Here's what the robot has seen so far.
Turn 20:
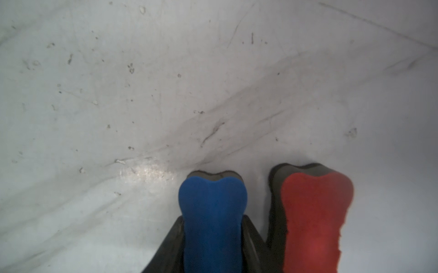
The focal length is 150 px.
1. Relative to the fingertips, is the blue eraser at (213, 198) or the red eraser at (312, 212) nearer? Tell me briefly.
It's the blue eraser.
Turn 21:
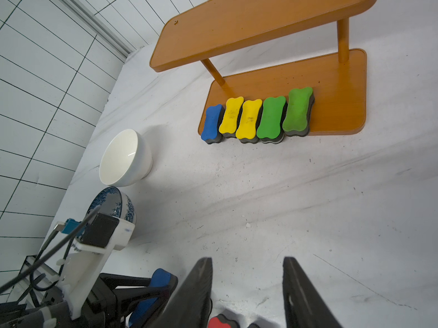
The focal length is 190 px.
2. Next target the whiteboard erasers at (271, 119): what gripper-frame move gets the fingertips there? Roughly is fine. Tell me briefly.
The move is 36 millimeters to the right, 11 millimeters up and 230 millimeters forward.
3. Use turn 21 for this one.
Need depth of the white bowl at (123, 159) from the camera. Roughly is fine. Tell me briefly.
I'd say 431 millimeters.
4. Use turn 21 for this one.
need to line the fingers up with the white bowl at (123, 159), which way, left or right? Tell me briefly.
Hmm, left.
